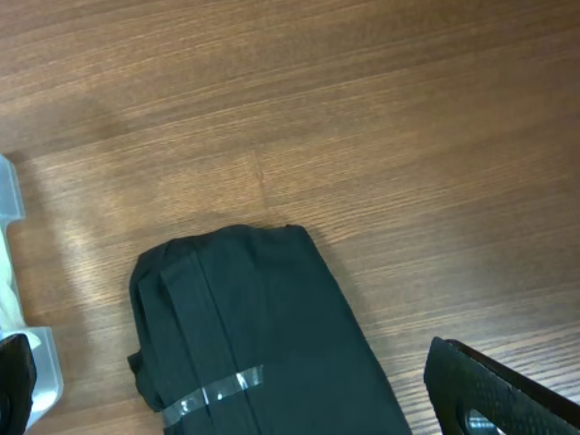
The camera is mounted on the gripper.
Operator: Please report the distance between the lens and the dark garment at (238, 303). Report lengths in cm. Reply in plain English.
Robot: The dark garment at (238, 303) lies at roughly 32 centimetres from the camera.
